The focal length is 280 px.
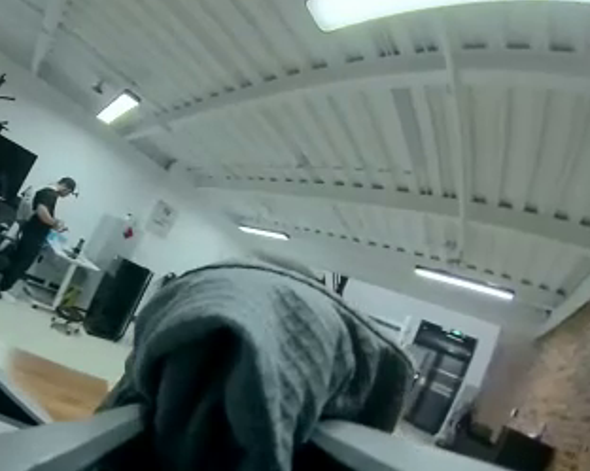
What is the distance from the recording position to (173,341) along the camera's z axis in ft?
0.23

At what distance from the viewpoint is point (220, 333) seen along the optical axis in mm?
70

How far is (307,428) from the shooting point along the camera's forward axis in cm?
7.1

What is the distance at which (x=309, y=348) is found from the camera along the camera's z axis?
3.11 inches

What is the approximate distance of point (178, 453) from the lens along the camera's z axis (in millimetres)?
64

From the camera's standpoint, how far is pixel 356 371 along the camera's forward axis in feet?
0.29

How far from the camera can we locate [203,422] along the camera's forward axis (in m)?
0.07

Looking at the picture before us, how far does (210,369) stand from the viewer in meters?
0.07

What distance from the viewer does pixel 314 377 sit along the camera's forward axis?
3.01 inches
